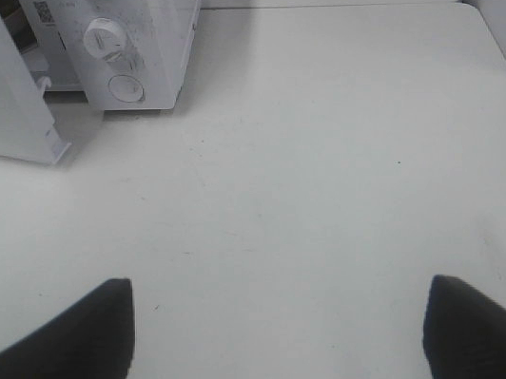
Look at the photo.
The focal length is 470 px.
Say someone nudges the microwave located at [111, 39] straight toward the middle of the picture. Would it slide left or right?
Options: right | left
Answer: right
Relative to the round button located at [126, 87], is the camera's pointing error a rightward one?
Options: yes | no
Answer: yes
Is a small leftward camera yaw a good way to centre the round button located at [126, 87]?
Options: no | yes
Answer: yes
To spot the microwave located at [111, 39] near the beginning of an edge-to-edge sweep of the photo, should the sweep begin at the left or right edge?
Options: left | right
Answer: left
